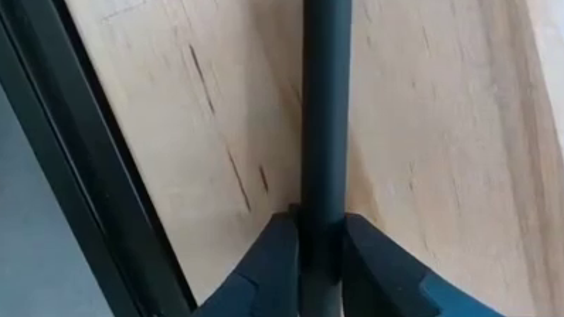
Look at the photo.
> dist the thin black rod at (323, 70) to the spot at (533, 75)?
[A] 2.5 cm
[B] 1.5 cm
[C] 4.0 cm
C
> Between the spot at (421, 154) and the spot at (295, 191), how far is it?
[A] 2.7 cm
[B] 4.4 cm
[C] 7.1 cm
A
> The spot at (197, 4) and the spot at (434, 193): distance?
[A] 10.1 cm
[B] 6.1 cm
B
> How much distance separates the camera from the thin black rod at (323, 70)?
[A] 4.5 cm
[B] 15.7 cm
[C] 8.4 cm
C
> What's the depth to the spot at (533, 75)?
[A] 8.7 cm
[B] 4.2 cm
A
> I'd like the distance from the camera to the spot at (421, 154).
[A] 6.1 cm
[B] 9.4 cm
B
